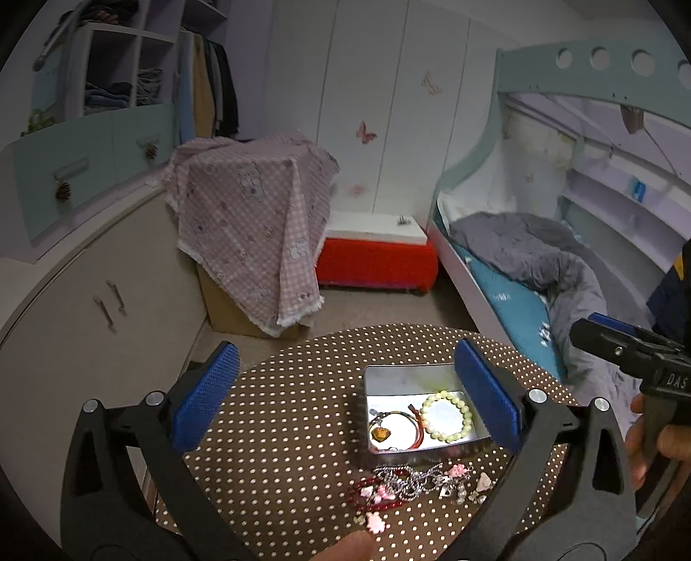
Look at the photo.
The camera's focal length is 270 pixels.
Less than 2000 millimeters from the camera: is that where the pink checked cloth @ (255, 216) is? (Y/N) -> Y.
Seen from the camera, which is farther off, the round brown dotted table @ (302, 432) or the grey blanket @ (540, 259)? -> My answer is the grey blanket.
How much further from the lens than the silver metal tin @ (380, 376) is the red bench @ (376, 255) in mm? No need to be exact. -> I'd say 1159 millimeters.
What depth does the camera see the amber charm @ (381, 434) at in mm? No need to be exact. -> Depth: 240 millimeters.
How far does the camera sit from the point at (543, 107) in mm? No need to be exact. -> About 1188 millimeters from the camera.
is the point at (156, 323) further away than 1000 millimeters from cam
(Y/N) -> N.
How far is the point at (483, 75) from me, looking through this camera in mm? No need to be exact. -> It's about 1165 millimeters away.
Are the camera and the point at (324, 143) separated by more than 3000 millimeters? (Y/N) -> N.
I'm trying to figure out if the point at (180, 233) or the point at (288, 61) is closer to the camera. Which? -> The point at (180, 233), by the look of it.
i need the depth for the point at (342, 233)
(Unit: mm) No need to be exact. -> Depth: 1406 millimeters.
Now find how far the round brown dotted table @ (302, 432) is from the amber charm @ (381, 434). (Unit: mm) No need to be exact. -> Best guess: 83 millimeters.
